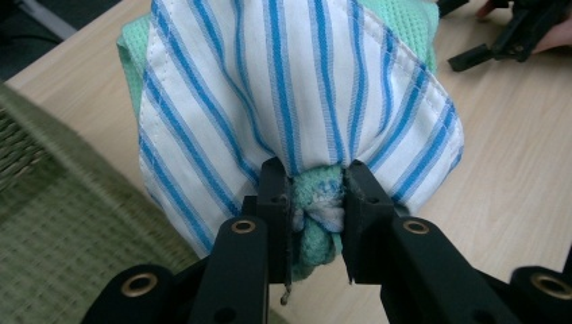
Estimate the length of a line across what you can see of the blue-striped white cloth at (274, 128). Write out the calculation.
True span ≈ 10.7 cm
Edges: (140, 128), (460, 128)
Span in the image = 460 - 140 = 320 px
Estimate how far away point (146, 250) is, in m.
0.268
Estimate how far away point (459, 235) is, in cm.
28.0
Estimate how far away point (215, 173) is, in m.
0.102
